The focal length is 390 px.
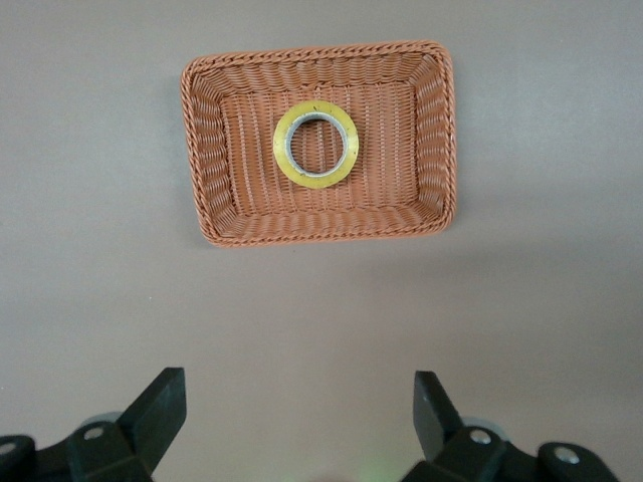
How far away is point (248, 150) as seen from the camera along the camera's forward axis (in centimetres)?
56.2

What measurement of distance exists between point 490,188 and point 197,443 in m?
0.636

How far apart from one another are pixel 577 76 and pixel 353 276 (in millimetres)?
430

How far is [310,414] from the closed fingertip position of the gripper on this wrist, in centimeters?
53.4

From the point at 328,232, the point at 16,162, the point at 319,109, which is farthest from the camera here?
the point at 16,162

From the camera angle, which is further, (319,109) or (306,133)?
(306,133)

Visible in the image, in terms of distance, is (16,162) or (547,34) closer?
(547,34)

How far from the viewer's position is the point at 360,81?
0.540 m

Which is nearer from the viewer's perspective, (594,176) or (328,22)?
(328,22)

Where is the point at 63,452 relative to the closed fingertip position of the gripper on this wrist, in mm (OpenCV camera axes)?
(-59, -7, -62)

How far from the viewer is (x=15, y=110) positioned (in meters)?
0.559

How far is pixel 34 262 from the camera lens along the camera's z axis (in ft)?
1.973

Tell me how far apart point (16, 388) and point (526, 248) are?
2.806 feet

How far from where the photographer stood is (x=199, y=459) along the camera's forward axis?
2.192 ft

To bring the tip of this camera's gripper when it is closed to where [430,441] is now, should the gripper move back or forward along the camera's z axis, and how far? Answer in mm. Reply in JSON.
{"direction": "back", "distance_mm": 39}

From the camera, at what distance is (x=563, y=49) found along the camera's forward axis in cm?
54.1

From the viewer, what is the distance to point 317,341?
62.6 cm

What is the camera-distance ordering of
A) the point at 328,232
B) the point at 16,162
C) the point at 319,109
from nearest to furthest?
the point at 319,109 < the point at 328,232 < the point at 16,162

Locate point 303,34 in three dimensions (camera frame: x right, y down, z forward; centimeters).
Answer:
(-2.9, -29.4, 54.0)

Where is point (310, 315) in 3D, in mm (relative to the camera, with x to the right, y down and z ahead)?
(-22, 112, 618)

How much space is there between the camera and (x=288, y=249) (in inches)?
23.55

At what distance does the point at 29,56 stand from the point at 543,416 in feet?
3.164

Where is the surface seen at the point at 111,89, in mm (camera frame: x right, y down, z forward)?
(-306, -223, 553)

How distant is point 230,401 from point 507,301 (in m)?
0.479

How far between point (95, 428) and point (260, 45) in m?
0.547

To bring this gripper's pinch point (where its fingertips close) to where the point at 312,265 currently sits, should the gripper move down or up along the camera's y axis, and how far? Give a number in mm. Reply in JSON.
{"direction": "up", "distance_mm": 31}

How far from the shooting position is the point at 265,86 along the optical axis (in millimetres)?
538
